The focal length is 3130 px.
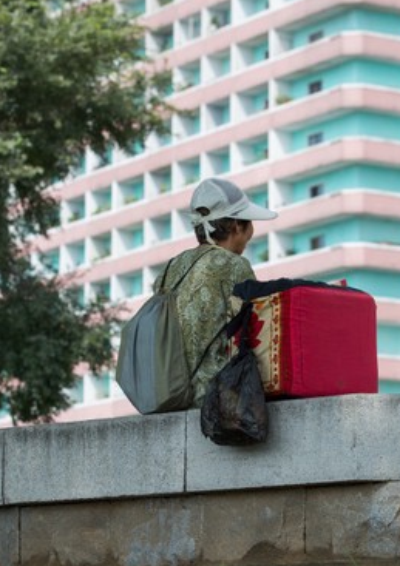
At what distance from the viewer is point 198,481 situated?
47.7 feet

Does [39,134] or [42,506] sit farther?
[39,134]

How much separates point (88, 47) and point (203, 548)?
39.8 meters

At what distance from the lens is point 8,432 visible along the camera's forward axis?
1648 cm

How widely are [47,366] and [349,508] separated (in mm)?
39585

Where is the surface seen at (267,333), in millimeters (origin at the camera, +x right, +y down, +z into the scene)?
(305, 229, 14049)

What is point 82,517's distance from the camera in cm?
1570

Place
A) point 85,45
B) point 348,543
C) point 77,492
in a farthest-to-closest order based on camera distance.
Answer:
point 85,45 → point 77,492 → point 348,543

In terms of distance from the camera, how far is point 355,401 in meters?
13.4

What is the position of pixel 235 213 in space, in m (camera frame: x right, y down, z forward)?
(0.17, -0.34, 15.28)

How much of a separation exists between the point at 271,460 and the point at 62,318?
135 ft

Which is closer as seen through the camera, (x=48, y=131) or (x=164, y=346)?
(x=164, y=346)

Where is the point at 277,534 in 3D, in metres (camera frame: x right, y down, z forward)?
(0.34, 1.12, 13.88)

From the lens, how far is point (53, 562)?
15.8 m

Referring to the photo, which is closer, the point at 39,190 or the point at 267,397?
the point at 267,397

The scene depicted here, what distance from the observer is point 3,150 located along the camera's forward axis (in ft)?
160

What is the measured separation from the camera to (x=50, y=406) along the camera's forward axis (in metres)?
52.7

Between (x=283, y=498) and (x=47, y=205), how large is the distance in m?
40.7

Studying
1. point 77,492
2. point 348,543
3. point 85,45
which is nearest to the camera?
point 348,543

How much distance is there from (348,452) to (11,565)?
339 cm

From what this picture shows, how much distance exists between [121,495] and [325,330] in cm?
172

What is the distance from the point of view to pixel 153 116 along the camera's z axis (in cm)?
5684

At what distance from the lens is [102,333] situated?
54.9 metres
